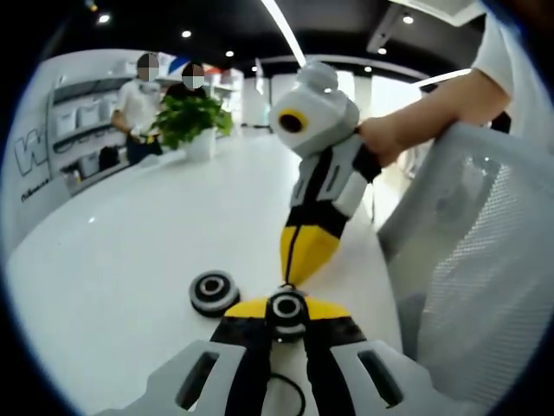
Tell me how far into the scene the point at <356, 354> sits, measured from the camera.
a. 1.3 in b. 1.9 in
b.
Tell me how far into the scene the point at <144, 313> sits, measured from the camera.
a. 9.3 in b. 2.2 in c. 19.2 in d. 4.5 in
d.
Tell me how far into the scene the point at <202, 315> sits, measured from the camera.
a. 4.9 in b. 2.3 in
a.
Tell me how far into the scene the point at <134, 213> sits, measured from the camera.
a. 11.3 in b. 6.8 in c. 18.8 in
a.
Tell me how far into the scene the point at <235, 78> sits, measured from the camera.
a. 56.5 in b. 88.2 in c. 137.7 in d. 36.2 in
c.
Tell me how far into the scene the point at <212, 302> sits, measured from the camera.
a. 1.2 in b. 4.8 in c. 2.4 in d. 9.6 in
b.
